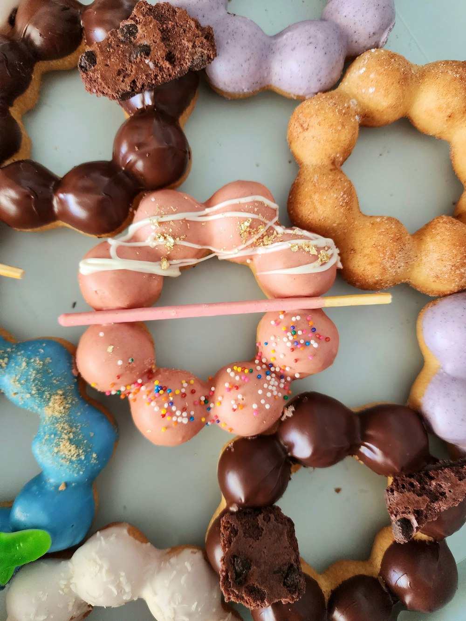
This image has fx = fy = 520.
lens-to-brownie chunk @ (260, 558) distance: 0.185 m
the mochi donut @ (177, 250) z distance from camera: 0.196 m
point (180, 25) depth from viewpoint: 0.197 m
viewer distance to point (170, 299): 0.217 m
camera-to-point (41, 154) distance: 0.218 m
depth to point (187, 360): 0.217 m
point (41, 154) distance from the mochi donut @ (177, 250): 0.076 m
